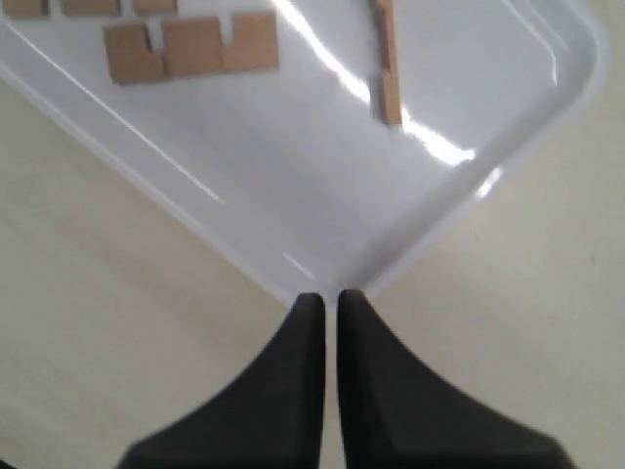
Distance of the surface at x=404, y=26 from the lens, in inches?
Roughly 8.7 inches.
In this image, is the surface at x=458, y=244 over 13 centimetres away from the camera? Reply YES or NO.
YES
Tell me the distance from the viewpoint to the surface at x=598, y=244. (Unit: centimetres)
It's about 25.3 centimetres away.
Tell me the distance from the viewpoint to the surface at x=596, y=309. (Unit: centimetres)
Around 26.4 centimetres.
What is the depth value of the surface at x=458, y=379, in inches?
10.7 inches or so.
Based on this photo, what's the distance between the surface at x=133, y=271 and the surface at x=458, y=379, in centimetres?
Roughly 18.8 centimetres in a straight line.
